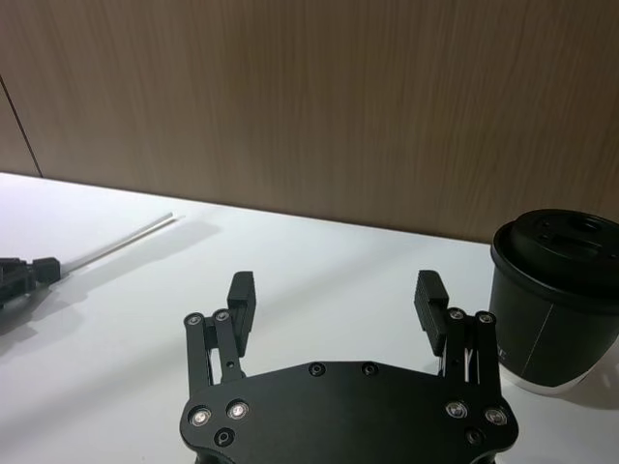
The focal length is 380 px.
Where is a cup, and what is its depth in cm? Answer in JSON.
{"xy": [556, 291], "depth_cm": 20.1}
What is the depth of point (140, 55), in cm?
43.5
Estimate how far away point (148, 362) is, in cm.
29.3
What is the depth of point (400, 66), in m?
0.351
